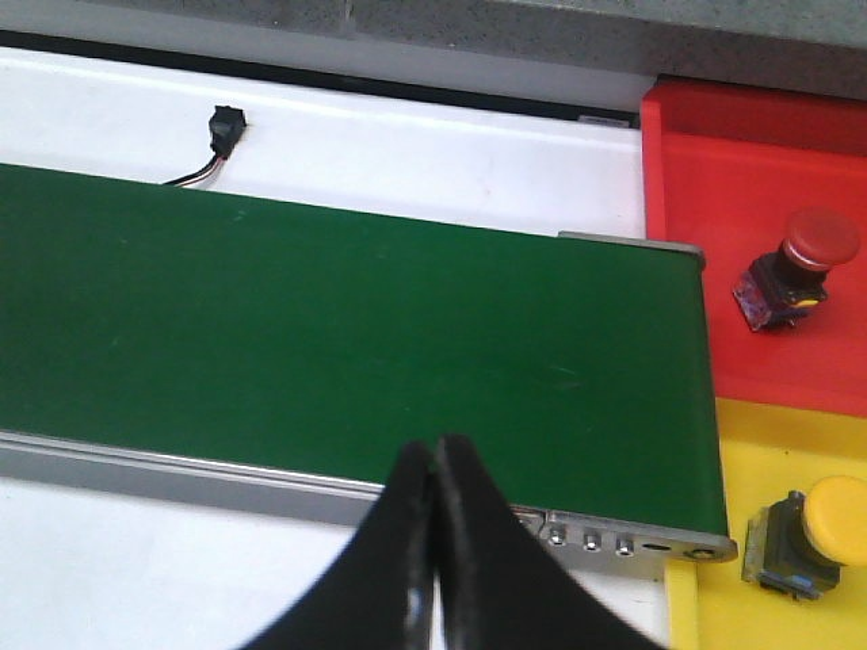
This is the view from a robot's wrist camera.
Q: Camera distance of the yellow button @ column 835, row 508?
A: 27.9 centimeters
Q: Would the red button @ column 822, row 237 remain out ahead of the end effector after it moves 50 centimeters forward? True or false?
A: False
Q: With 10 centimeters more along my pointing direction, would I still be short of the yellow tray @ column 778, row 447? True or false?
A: True
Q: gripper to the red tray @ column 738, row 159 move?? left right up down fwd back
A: Right by 22.2 centimeters / up by 0.4 centimeters / forward by 38.8 centimeters
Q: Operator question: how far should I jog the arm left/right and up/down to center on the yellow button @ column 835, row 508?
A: Right by 16.7 centimeters / down by 10.4 centimeters
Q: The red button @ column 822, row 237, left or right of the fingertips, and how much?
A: Right by 20.3 centimeters
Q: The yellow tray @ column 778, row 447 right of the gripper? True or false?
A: True
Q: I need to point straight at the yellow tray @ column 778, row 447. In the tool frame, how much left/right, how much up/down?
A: Right by 18.5 centimeters / down by 12.4 centimeters
